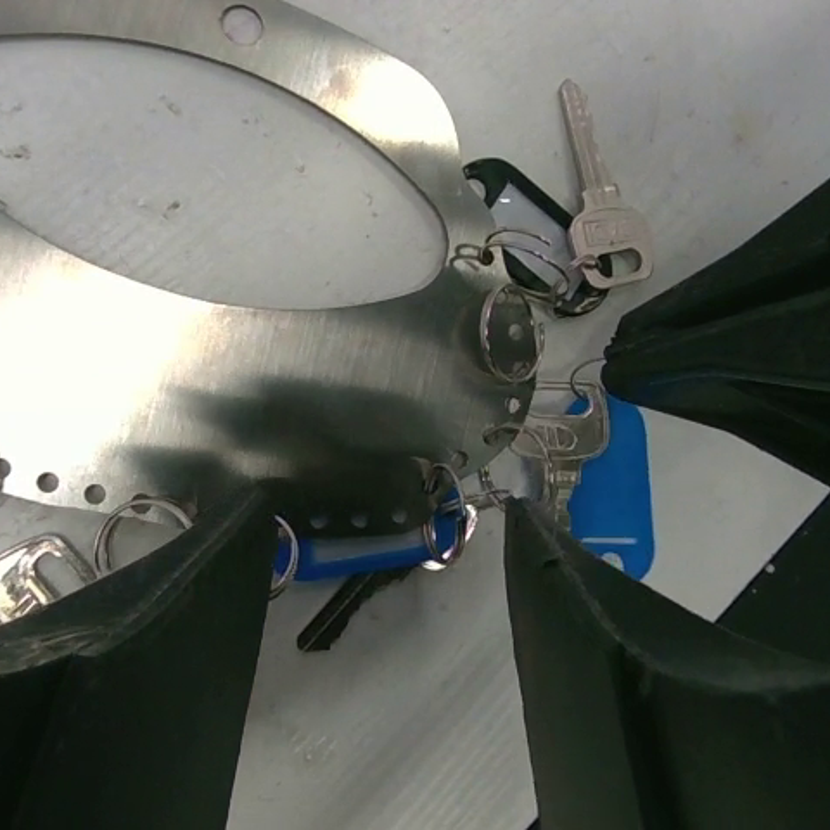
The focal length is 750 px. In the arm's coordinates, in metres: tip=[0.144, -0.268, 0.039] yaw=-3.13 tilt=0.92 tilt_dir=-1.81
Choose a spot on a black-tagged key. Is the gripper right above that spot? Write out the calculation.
Black-tagged key: at (363, 587)
Going straight down, the gripper lands at: (357, 496)
Error right in the image: about 0.002 m
Error up in the image: about -0.021 m
Image right, in the arm's axes = (cos(yaw), sin(yaw)) = (cos(-3.13), sin(-3.13)) = (-1.000, -0.012)
Image up, in the arm's axes = (-sin(yaw), cos(yaw)) = (0.012, -1.000)
Move = error right * image right + error up * image up = 0.002 * (-1.000, -0.012) + (-0.021) * (0.012, -1.000) = (-0.002, 0.021) m
Goal = tip + move = (0.144, -0.268) + (-0.002, 0.021) = (0.142, -0.247) m
Distance to move = sqrt((-0.002)^2 + 0.021^2) = 0.021 m
Lined up (within 0.02 m)? 0.021 >= 0.02, so no
